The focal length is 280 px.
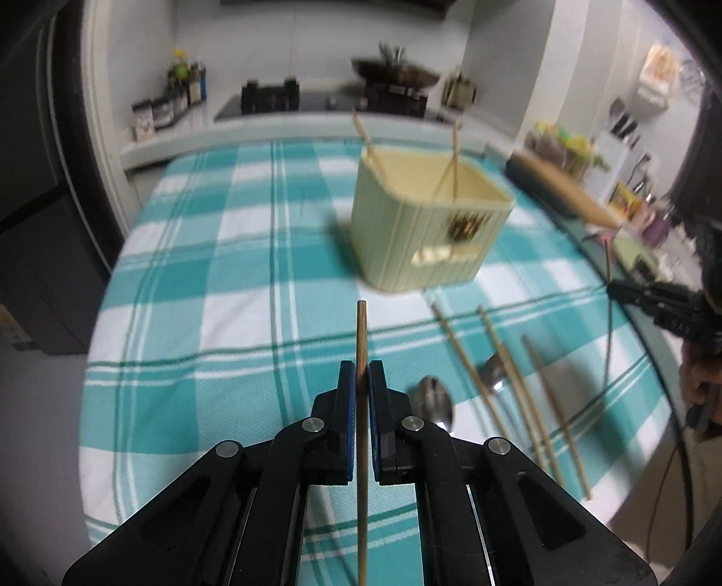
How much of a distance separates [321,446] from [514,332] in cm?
31.6

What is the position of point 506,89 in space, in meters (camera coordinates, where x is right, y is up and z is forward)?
(0.581, 0.818, 0.739)

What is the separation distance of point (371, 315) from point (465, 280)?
13.9 cm

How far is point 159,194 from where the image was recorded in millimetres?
408

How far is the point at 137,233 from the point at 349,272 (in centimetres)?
35.4

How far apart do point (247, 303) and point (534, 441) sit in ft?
1.12

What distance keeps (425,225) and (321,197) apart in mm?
245

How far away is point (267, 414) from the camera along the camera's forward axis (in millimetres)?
215

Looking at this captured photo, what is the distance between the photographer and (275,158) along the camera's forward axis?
1.710ft

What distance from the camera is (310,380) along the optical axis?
0.24 meters

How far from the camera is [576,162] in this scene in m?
0.67

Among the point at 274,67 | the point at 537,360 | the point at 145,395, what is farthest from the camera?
the point at 274,67

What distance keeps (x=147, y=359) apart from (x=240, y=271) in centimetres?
15.3

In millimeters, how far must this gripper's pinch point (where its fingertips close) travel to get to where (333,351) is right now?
138

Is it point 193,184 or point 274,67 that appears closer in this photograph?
point 193,184

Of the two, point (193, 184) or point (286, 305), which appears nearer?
point (286, 305)

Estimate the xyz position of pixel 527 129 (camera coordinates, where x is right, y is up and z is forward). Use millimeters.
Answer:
(637, 636, 759)

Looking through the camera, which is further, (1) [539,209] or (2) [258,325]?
(1) [539,209]

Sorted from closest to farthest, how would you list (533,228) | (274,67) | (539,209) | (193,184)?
1. (193,184)
2. (533,228)
3. (539,209)
4. (274,67)

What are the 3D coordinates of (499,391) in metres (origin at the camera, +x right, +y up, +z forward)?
(0.149, -0.099, 0.255)

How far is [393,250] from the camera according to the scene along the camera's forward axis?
271mm

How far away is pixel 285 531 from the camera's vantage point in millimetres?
38

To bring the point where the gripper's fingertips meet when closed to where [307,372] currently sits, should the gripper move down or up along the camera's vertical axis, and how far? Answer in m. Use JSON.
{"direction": "down", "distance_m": 0.034}

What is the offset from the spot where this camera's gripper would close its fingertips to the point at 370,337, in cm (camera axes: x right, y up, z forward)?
(1.2, -0.6, 15.1)

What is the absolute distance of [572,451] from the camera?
0.681 feet

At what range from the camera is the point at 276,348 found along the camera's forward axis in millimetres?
258

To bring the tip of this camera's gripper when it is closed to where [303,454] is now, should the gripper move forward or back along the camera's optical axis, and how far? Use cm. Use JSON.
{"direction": "back", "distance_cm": 6.8}
